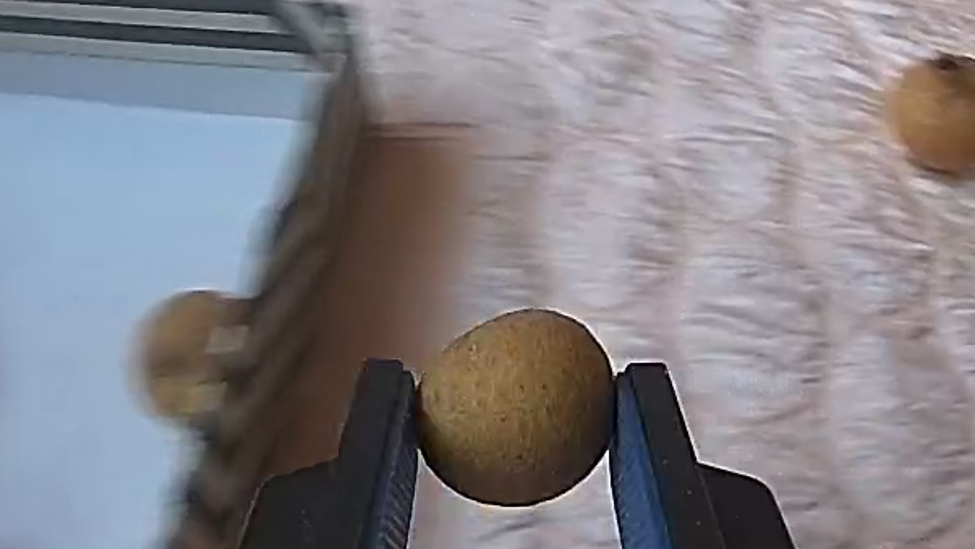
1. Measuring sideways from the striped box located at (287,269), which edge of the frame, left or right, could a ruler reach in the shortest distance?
left
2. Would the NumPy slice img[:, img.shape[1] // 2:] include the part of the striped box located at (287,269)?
no
